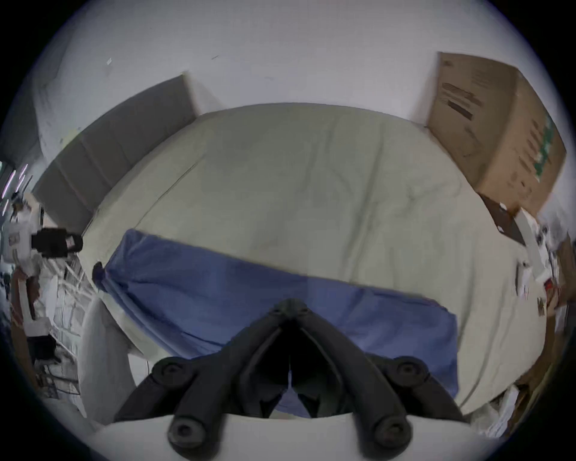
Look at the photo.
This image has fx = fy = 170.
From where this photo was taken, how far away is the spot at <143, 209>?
35.1cm
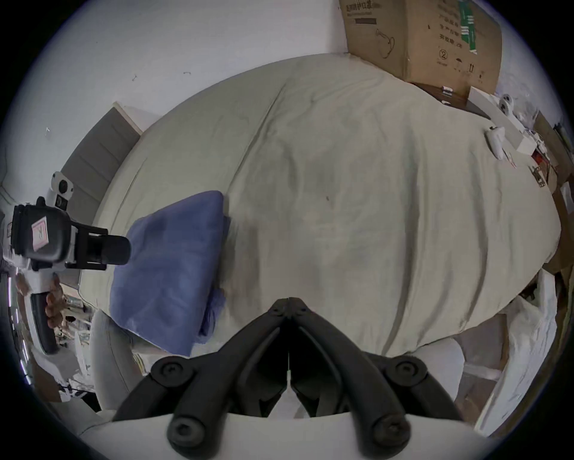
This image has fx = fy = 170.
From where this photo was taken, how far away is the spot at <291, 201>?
20.0cm
